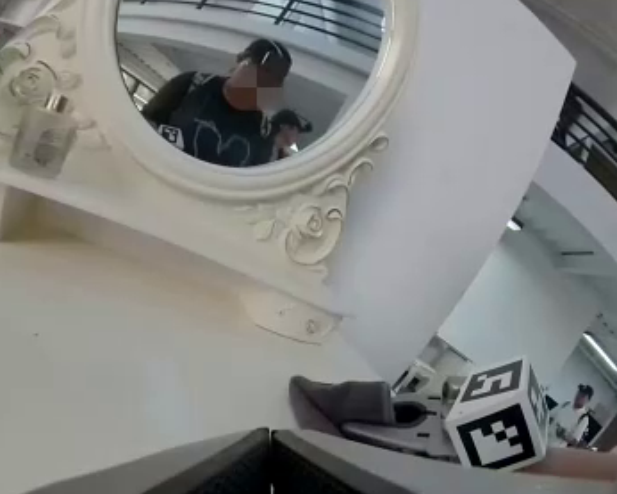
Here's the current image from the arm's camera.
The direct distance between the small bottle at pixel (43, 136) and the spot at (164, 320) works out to 25.7 cm.
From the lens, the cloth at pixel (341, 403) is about 26.0 cm away.
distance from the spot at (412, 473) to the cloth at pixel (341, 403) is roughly 22.4 cm
